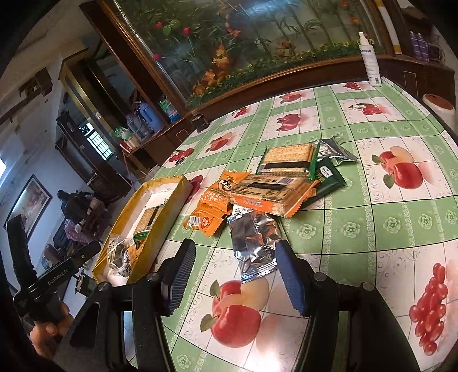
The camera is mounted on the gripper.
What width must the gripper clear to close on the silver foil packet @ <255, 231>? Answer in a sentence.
The span of the silver foil packet @ <255, 231> from edge to edge is 0.060m.
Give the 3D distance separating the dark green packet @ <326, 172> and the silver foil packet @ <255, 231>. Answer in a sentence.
The straight-line distance between the dark green packet @ <326, 172> and the silver foil packet @ <255, 231> is 0.117m.
